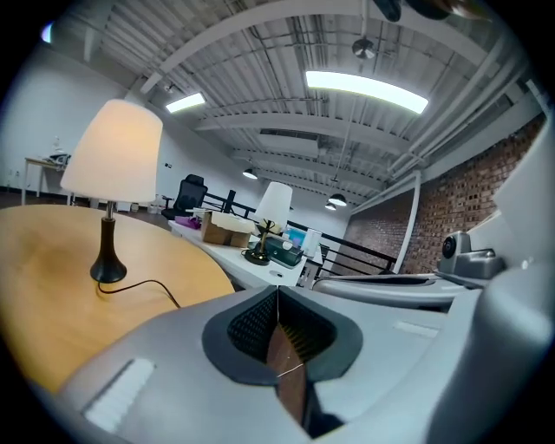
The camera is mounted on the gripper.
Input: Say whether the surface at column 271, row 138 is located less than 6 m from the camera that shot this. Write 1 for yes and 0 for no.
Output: 1
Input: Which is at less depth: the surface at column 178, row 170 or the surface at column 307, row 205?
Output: surface at column 178, row 170
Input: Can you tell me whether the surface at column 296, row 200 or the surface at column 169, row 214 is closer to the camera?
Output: surface at column 169, row 214
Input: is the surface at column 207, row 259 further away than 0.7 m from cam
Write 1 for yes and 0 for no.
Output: 0
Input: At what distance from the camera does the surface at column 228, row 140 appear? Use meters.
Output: 4.14
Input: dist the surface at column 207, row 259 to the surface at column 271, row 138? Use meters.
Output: 3.16
